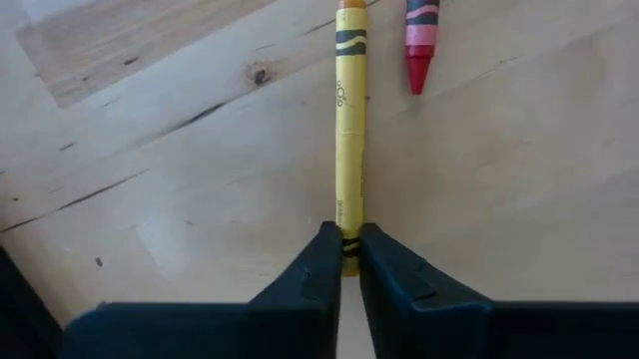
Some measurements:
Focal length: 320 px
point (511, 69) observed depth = 3.6 inches
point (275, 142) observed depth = 4.0 inches
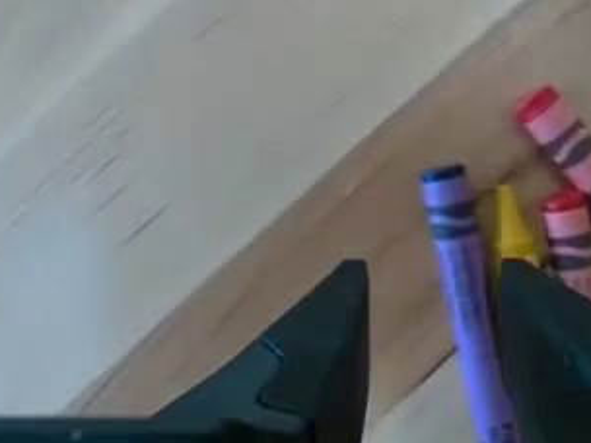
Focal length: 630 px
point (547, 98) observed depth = 4.4 inches
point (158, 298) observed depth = 5.0 inches
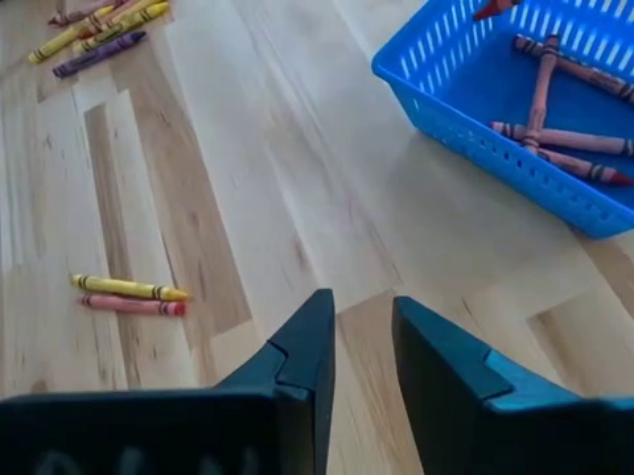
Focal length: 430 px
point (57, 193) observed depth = 13.4 inches
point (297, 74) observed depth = 12.3 inches
